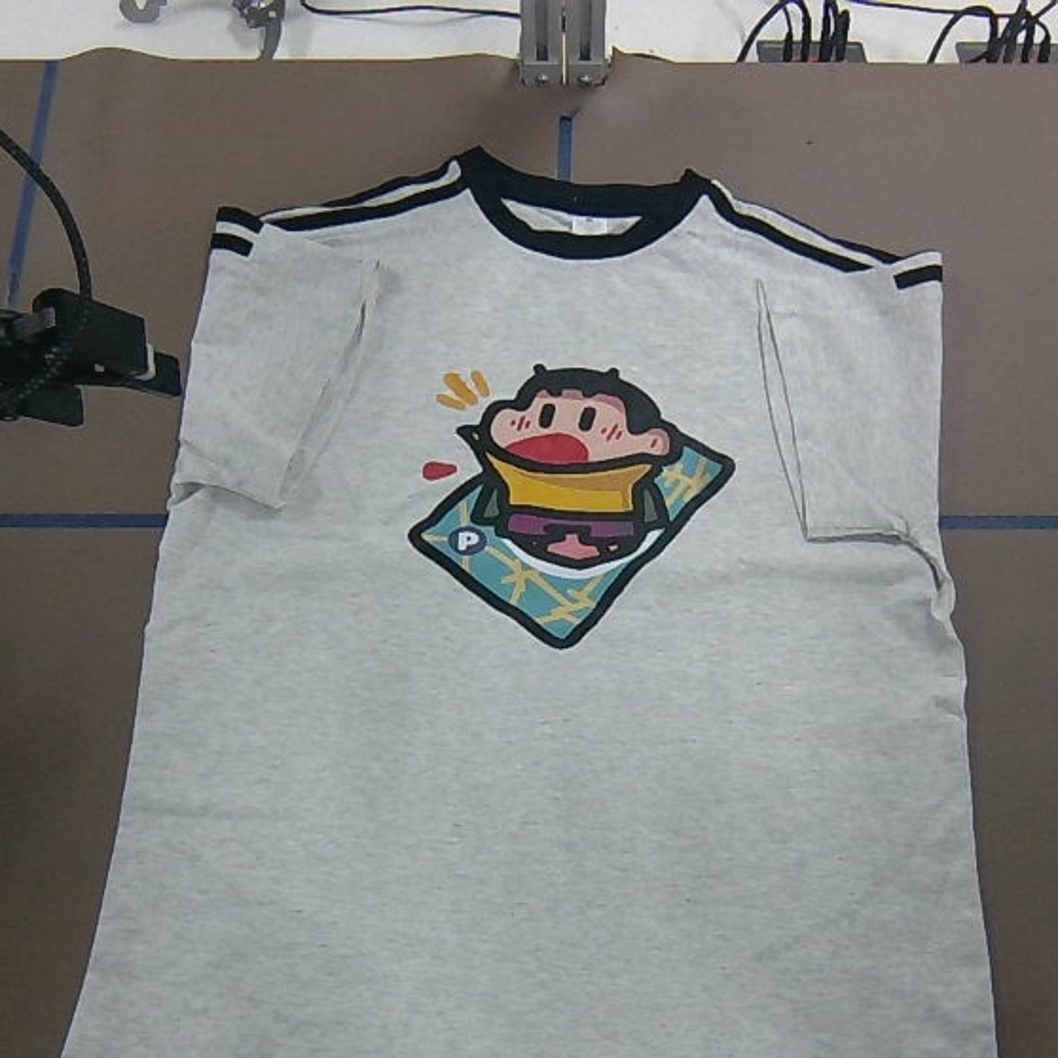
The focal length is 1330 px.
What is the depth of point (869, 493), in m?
0.90
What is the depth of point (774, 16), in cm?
117.1
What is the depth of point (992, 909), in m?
0.81
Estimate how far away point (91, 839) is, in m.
0.82
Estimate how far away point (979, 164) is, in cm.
101.8
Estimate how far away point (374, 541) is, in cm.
88.7
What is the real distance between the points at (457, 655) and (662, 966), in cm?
23.9
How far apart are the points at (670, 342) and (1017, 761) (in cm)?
37.9
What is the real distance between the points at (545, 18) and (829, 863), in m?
0.64
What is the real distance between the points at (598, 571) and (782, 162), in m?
0.38
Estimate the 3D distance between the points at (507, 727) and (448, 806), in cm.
6.4
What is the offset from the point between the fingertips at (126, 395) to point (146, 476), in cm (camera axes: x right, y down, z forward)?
-5.0, 1.7, 18.0
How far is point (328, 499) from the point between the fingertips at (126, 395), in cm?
19.4
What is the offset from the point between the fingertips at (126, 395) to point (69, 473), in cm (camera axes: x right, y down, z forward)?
-10.3, 1.4, 18.2
